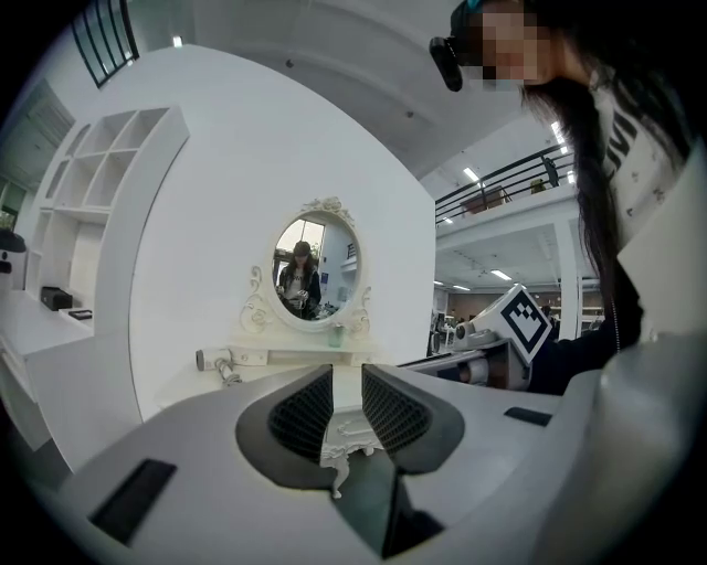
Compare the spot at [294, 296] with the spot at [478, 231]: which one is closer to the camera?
the spot at [294, 296]

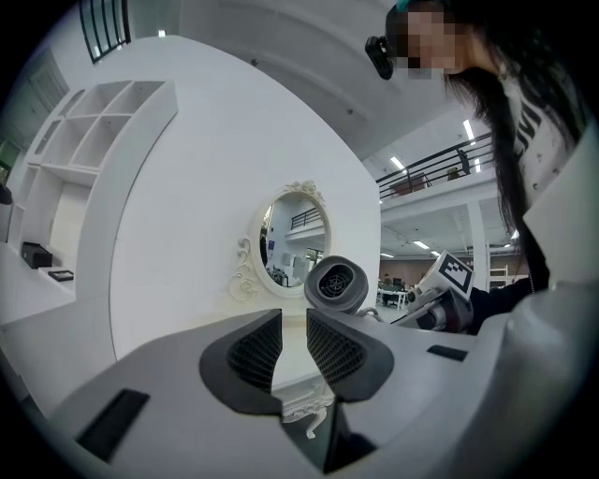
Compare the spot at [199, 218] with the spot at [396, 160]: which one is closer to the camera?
the spot at [199, 218]

